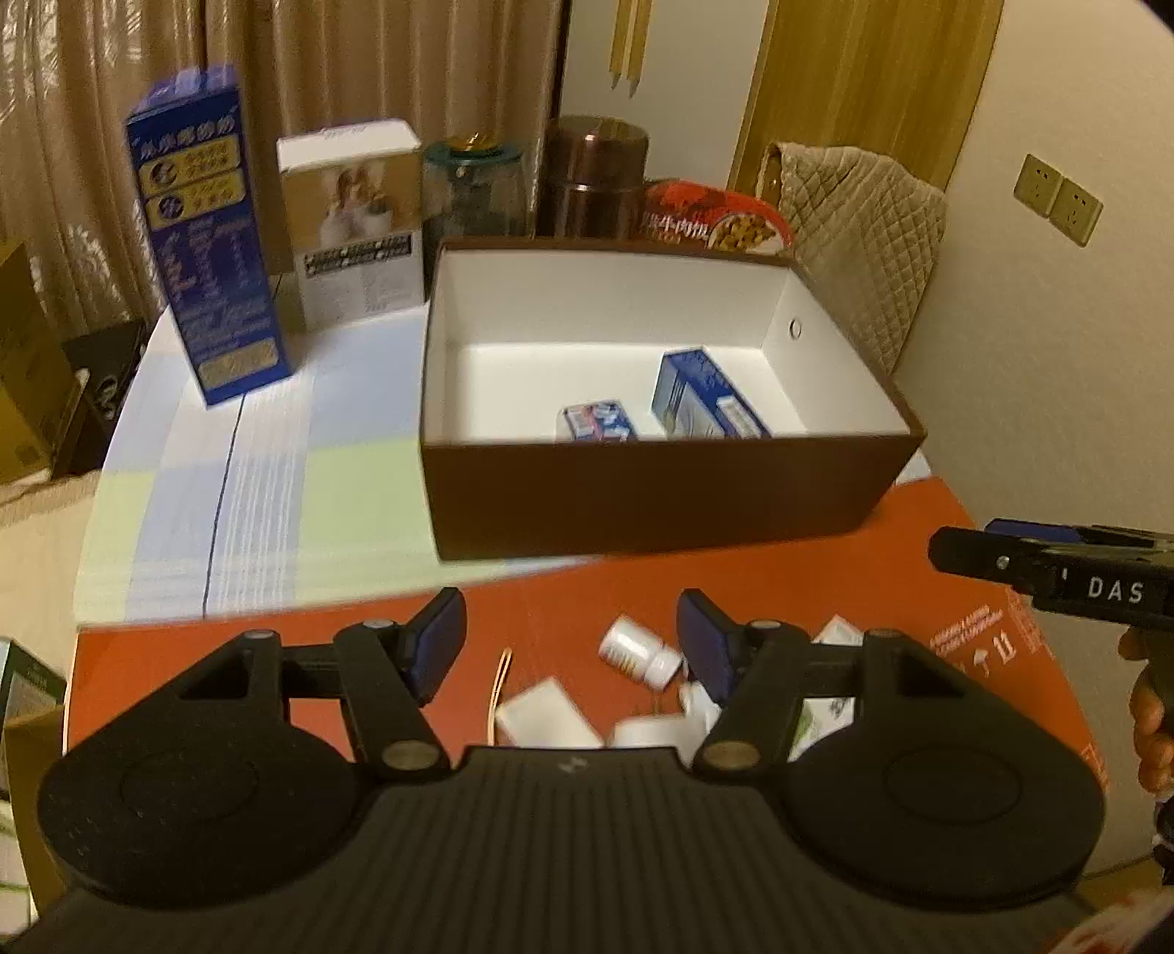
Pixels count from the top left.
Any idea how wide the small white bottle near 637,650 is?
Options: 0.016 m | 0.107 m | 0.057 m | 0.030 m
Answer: 0.030 m
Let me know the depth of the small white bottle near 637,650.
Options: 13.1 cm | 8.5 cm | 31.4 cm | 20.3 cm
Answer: 31.4 cm
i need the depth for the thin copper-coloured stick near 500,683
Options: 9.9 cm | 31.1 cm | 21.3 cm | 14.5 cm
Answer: 31.1 cm
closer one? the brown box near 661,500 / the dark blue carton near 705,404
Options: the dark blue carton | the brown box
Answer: the brown box
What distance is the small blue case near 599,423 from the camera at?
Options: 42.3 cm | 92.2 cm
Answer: 42.3 cm
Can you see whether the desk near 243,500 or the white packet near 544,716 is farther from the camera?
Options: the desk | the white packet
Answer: the desk
